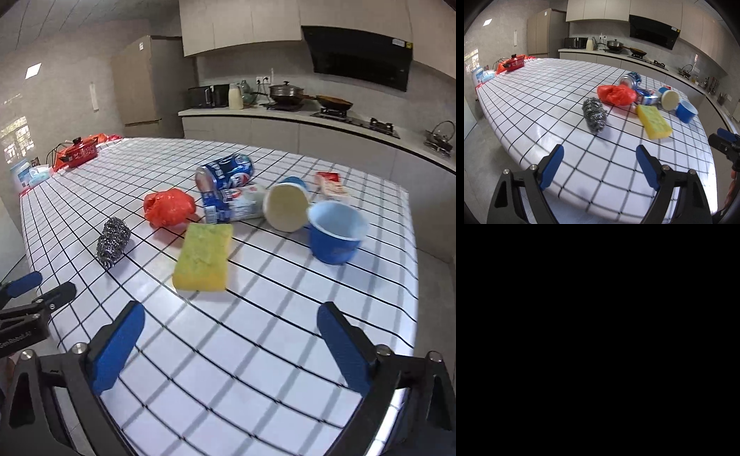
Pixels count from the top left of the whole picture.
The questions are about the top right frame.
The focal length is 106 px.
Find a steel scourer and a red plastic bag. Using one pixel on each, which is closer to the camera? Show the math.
Steel scourer: at (594, 114), depth: about 19.5 cm
Red plastic bag: at (616, 94), depth: about 25.4 cm
Compare the depths: 19.5 < 25.4
Closer to the camera: steel scourer
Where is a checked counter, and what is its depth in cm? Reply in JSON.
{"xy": [536, 103], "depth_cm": 25.6}
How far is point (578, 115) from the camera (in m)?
0.24
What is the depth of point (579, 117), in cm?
23.3
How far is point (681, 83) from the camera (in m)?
1.23
